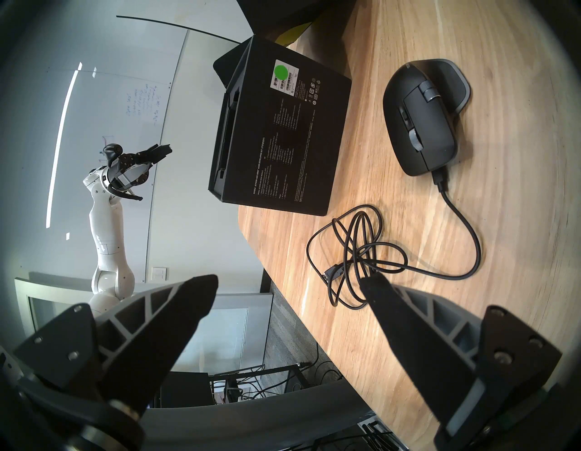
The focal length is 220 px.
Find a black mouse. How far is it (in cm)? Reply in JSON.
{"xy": [418, 116], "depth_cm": 16.6}
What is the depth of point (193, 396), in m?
1.044
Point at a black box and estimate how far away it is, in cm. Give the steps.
Location: (283, 115)
Endpoints: (265, 207), (295, 52)
Size in pixels = √((295 − 265)² + (207 − 52)²) = 158 px
Actual size ≈ 20.7 cm
Depth = focal length × actual size / size in pixels = 220 × 20.7 / 158 = 28.8 cm
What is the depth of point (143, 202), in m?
1.793
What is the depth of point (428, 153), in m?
0.168
